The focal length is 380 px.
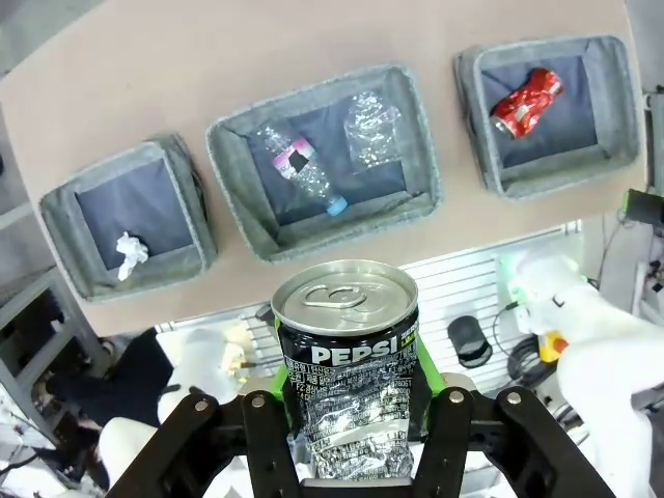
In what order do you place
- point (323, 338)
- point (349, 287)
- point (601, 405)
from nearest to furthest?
1. point (323, 338)
2. point (349, 287)
3. point (601, 405)

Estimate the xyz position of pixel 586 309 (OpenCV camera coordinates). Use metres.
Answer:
(0.450, 0.099, 0.568)

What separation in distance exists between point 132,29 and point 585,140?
2.540ft

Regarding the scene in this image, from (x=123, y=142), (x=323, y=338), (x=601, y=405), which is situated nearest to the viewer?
(x=323, y=338)

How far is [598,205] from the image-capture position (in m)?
0.58

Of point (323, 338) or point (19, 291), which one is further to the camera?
point (19, 291)

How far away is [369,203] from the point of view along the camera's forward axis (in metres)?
0.58

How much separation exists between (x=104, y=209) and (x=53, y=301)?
1358 mm

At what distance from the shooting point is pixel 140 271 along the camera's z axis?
62.7 cm

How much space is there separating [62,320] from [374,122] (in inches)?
71.37

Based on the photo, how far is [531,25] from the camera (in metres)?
0.46

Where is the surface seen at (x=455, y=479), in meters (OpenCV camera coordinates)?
(0.031, 0.058, 0.082)

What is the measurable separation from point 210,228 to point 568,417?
3.329 feet

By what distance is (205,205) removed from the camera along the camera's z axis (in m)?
0.58

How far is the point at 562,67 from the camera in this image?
48.0 cm

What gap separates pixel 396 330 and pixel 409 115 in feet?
1.44

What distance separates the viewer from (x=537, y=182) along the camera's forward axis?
1.693ft

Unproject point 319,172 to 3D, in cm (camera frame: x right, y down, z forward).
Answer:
(-2.4, -11.6, 52.4)

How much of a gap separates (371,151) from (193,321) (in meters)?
0.60

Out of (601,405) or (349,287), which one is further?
(601,405)

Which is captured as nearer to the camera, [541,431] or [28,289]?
[541,431]

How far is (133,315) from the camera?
26.75 inches

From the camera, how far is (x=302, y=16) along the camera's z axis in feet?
1.54
